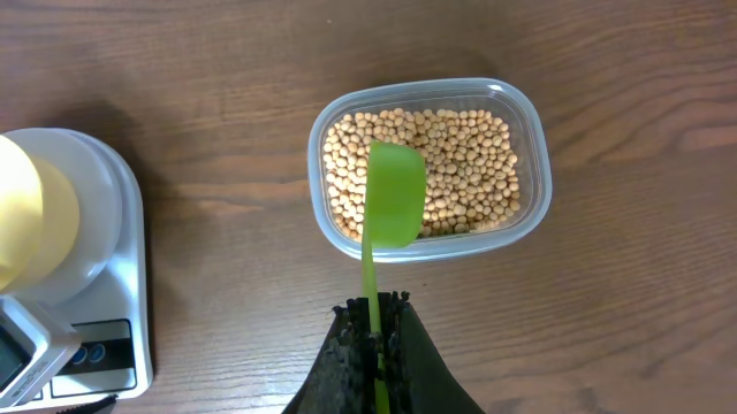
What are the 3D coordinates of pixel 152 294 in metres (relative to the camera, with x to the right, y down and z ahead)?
(-0.179, 0.076, 0.313)

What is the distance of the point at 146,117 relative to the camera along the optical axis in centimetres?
33.5

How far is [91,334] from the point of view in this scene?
0.945ft

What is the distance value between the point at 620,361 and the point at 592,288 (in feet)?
0.203

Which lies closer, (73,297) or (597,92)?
(73,297)

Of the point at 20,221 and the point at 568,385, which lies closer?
the point at 20,221

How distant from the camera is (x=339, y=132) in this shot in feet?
0.865

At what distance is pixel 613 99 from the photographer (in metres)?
0.334

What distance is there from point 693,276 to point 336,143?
31.8 centimetres

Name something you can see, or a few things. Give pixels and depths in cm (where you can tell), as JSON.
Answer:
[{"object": "scale", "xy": [116, 292], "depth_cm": 29.1}, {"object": "green scoop", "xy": [394, 196]}]

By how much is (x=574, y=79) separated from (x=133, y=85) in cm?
40.3

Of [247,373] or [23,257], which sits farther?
[247,373]

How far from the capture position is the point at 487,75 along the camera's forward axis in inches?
13.31

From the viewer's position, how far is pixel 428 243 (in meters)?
0.249

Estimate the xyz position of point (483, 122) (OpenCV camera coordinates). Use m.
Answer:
(0.089, -0.063, 0.283)

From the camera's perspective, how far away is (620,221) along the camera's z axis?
0.318 meters

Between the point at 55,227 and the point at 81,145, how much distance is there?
0.076 m

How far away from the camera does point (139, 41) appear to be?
1.133ft
